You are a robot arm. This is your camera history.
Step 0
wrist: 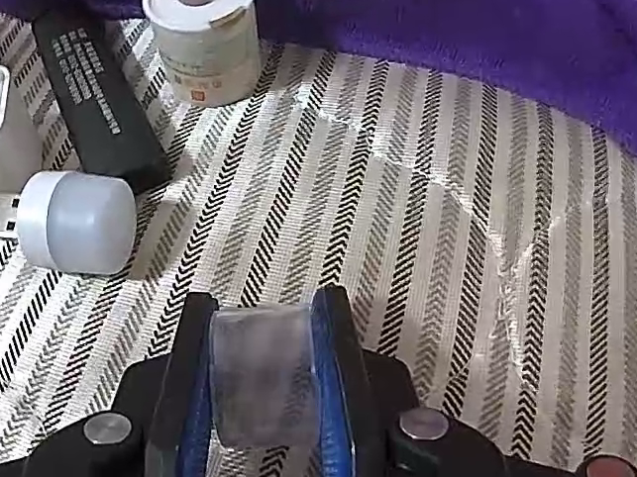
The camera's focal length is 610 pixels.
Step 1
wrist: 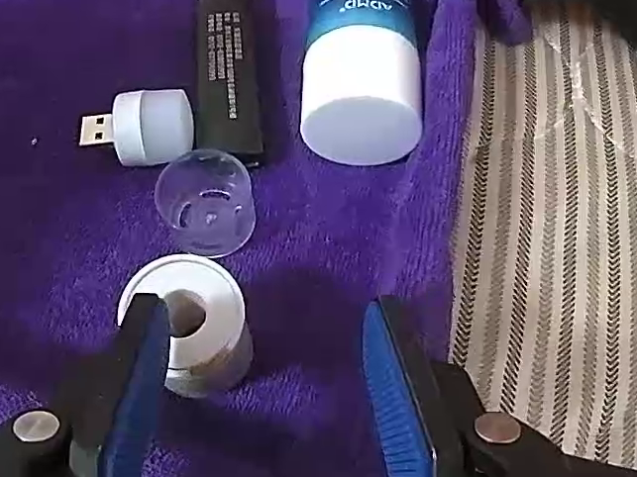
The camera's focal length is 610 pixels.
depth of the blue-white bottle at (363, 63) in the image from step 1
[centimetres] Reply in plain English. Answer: The range from the camera to the blue-white bottle at (363, 63) in the image from step 1 is 16.8 cm.
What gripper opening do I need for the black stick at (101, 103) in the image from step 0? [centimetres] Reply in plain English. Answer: The span of the black stick at (101, 103) in the image from step 0 from edge to edge is 2.1 cm.
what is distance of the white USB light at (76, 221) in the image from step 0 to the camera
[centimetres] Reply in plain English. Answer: The camera's distance to the white USB light at (76, 221) in the image from step 0 comes out to 12.7 cm.
